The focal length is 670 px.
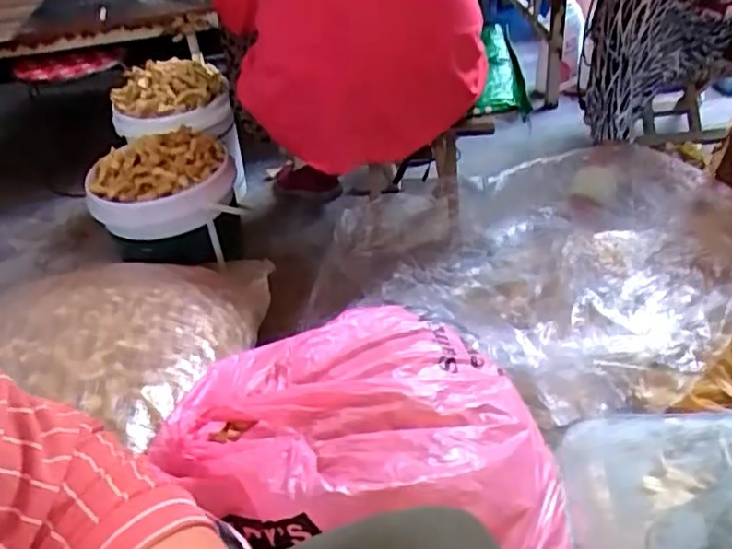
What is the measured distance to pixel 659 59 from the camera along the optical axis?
129.7 centimetres

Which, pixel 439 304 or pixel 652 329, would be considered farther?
pixel 439 304

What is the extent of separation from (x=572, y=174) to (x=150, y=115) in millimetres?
888

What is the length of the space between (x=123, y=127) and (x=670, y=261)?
3.464ft

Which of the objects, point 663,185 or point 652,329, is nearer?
point 652,329

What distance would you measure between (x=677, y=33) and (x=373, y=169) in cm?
63.3

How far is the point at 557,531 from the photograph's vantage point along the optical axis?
2.432 feet

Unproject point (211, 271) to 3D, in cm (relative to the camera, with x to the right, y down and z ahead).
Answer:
(-24.9, -0.5, 107.7)

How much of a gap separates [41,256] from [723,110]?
1.772 m

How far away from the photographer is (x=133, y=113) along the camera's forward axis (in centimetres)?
136.3

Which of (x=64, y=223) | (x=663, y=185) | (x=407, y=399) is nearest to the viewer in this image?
(x=407, y=399)

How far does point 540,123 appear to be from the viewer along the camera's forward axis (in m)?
1.834

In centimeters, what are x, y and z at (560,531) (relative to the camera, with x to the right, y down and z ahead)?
(21.7, 28.7, 74.3)

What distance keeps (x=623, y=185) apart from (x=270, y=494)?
1069 mm

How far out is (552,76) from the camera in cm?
187.7

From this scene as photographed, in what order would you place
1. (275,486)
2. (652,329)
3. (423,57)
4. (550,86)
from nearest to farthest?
(275,486)
(423,57)
(652,329)
(550,86)

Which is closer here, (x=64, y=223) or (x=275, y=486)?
(x=275, y=486)

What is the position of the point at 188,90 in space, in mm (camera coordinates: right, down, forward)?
(-346, -359, 1300)

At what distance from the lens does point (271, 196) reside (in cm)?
155.7

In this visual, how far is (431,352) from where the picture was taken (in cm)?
81.5

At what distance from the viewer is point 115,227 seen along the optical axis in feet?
3.651

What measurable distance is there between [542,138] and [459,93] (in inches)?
32.91

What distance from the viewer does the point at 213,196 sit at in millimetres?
1119
